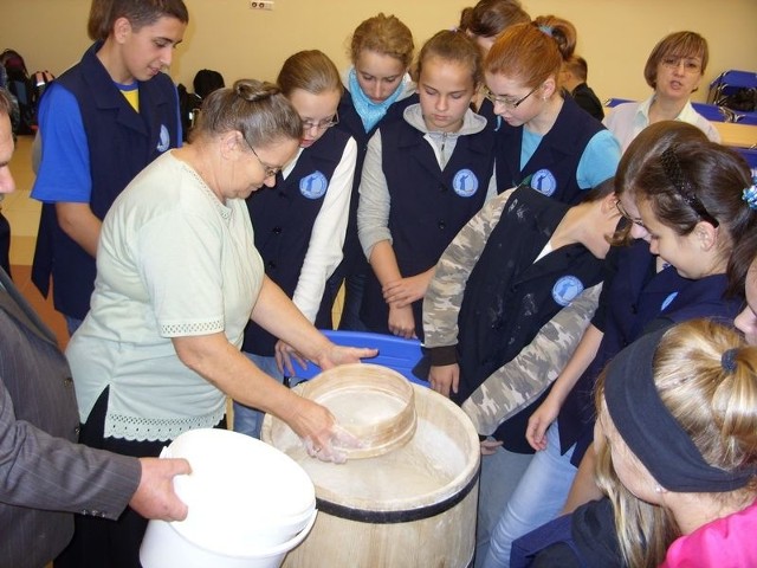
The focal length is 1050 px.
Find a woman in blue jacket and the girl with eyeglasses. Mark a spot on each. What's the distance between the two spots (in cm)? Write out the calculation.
Woman in blue jacket: at (424, 185), depth ≈ 259.5 cm
Girl with eyeglasses: at (302, 213), depth ≈ 247.1 cm
Offset across the image ≈ 30.3 cm
Depth offset = 259.5 - 247.1 = 12.4 cm
Total distance = √(offset across the image² + depth offset²) = √(30.3² + 12.4²) = 32.7 cm
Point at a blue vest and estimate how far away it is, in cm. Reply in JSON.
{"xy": [108, 168], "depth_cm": 247.3}
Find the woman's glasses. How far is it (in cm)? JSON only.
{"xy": [506, 99], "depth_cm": 248.3}
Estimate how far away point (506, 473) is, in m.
2.386
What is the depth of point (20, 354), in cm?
186.6
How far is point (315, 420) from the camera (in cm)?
193.8
